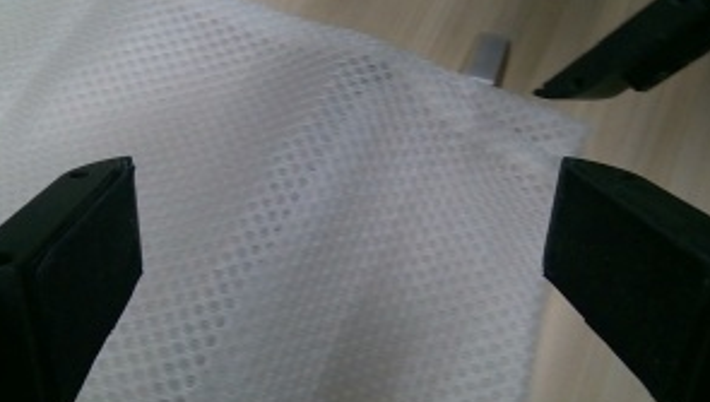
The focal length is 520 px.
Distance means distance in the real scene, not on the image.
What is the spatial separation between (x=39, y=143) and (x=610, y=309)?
175mm

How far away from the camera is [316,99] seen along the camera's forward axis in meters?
0.18

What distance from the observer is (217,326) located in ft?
0.51

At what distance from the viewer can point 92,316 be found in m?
0.08

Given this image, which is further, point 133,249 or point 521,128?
point 521,128

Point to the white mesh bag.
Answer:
[282, 210]

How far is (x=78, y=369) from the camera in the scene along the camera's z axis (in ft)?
0.25

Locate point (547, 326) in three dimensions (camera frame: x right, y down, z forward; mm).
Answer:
(61, 40, 173)

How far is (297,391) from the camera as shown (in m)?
0.16

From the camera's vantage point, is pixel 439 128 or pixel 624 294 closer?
pixel 624 294

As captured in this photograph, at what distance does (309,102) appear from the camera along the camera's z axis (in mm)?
180

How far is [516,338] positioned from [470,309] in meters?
0.02

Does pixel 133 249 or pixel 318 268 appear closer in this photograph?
pixel 133 249

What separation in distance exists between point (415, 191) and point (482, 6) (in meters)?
0.09

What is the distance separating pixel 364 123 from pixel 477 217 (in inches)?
1.97

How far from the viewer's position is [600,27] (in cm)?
21.3

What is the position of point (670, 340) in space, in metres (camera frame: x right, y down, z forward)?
(0.044, 0.020, 0.078)

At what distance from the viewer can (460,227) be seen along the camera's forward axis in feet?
0.59
